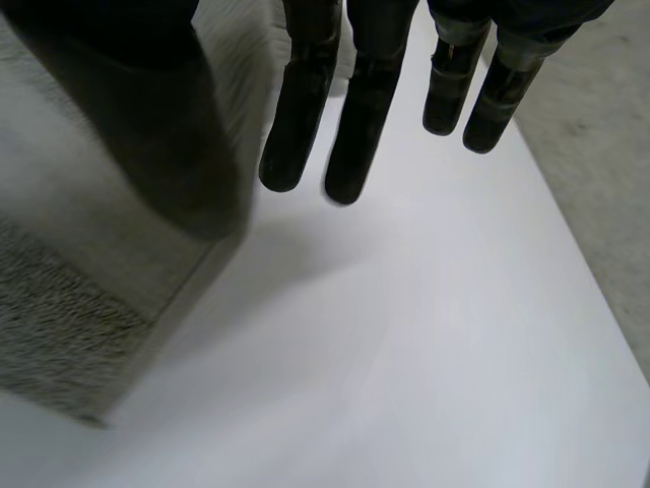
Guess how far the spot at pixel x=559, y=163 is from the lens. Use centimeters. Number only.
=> 62.5
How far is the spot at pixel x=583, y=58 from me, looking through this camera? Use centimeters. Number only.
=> 57.2
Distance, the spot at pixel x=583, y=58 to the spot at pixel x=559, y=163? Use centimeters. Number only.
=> 15.1
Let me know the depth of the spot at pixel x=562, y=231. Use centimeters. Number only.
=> 61.1
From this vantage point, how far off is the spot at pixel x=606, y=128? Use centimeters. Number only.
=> 57.1
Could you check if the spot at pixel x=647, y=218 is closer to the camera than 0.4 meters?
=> No.
